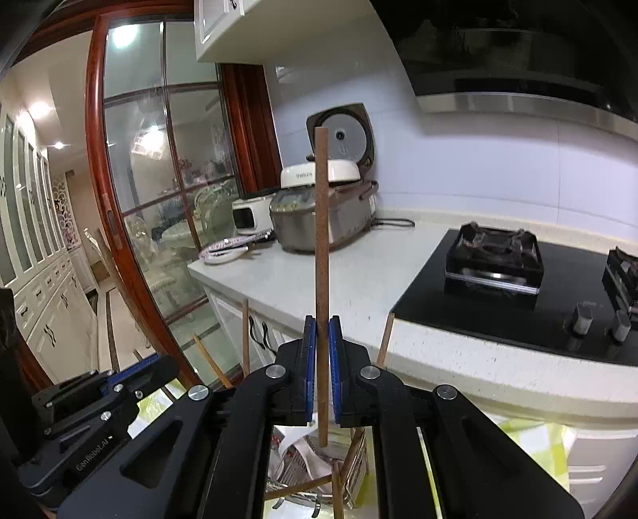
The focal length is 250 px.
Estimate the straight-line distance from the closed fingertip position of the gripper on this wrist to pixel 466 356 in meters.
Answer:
0.26

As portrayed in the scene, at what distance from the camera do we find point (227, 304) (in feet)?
2.55

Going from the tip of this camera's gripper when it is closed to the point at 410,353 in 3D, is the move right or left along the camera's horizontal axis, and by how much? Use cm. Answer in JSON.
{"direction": "right", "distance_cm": 12.2}

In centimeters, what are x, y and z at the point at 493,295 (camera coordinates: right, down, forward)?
(31.2, 5.7, 36.2)

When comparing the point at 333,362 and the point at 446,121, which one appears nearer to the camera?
the point at 333,362

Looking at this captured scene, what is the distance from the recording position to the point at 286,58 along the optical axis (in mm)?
815

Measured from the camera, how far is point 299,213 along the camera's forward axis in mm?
638

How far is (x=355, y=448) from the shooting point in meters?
0.17

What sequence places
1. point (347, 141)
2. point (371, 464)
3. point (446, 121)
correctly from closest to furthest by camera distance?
point (371, 464)
point (446, 121)
point (347, 141)

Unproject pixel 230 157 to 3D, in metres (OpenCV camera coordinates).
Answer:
(-0.440, -0.521, 1.065)

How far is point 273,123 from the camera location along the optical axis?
104.3cm

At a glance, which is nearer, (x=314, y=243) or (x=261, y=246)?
(x=314, y=243)

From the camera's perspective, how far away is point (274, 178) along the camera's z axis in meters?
1.13

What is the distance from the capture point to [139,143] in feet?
2.31

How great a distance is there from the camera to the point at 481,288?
1.279ft

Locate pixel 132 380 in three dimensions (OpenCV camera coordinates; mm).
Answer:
(-114, 71, 104)

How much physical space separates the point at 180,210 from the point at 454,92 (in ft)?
3.57

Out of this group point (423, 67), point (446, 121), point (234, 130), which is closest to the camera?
point (423, 67)

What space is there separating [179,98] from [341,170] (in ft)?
2.79

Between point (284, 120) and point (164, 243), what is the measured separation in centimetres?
76.9

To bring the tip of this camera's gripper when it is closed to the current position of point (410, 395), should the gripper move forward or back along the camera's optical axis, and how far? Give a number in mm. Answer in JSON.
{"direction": "back", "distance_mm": 59}

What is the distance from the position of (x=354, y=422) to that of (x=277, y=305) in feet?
1.44

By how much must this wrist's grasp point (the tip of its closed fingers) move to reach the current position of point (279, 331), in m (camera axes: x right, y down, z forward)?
(-0.105, 0.134, 0.467)

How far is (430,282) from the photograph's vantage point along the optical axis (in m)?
0.45

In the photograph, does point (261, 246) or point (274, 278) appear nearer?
point (274, 278)

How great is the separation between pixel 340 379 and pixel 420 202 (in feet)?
2.71
